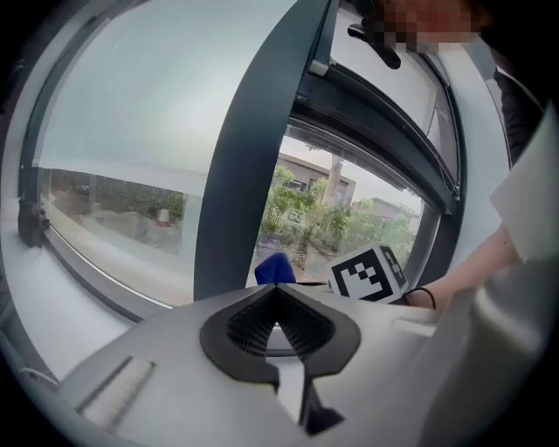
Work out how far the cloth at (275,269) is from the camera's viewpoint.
218 mm.
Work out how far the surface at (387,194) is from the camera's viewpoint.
396 mm.
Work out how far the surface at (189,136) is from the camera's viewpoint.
219 mm.
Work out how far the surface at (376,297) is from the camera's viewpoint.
103 mm.
